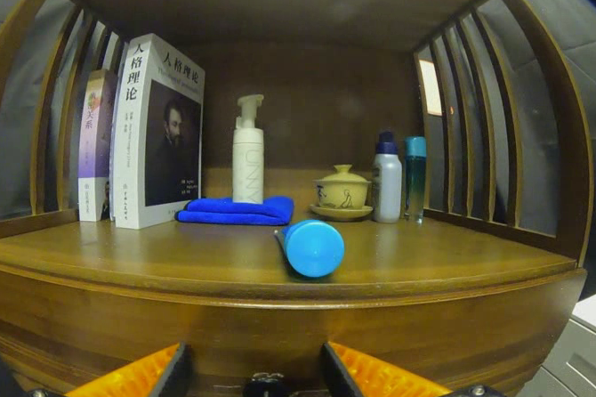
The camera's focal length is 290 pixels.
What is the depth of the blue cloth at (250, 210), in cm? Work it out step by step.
Physical size ≈ 14.1 cm
Opposite edges: (180, 210), (293, 210)
Size in the image = 293 - 180 = 113 px
Distance from the camera = focal length × physical size / size in the image = 290 × 14.1 / 113 = 36.2 cm
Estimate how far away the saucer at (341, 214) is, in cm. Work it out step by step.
Physical size ≈ 7.6 cm
Opposite edges: (314, 212), (369, 213)
Size in the image = √((369 - 314)² + (213 - 212)²) = 55 px
Distance from the camera = focal length × physical size / size in the image = 290 × 7.6 / 55 = 40.1 cm
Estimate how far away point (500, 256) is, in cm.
17.5
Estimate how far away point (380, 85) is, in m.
0.452
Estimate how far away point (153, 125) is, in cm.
30.9
